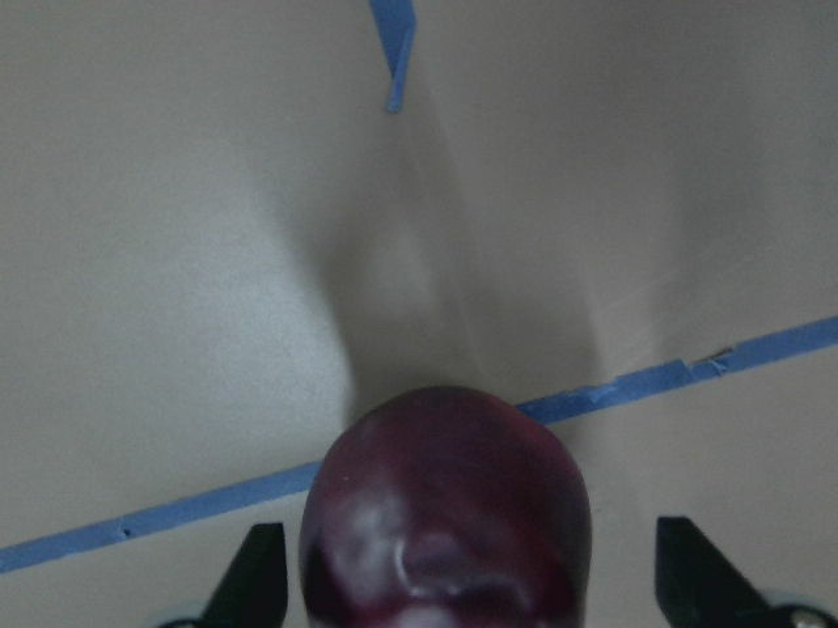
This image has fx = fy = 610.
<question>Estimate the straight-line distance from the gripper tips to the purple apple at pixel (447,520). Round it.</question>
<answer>4 cm</answer>
